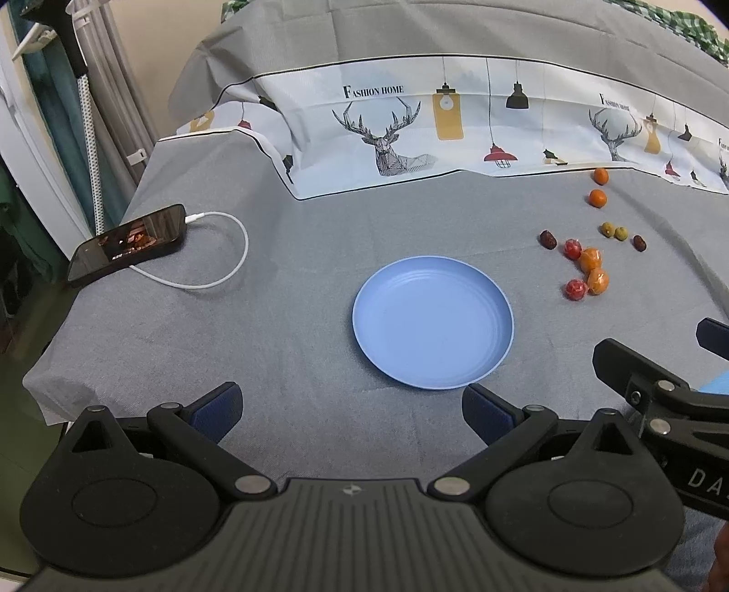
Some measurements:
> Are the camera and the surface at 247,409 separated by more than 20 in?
nope
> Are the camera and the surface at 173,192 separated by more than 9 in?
yep
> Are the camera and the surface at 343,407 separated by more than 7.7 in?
yep
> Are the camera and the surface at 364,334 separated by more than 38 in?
nope
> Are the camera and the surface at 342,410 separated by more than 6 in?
yep
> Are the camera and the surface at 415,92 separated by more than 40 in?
nope
